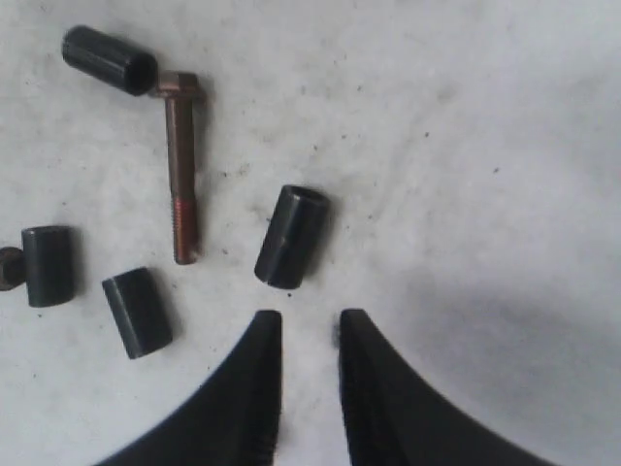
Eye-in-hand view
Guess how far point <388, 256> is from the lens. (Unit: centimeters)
16.1
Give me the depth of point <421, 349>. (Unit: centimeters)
16.0
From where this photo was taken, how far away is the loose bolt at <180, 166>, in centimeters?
17.7
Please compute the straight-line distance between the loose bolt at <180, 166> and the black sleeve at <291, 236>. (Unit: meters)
0.052
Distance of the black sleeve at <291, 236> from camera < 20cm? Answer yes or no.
yes
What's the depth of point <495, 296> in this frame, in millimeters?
150
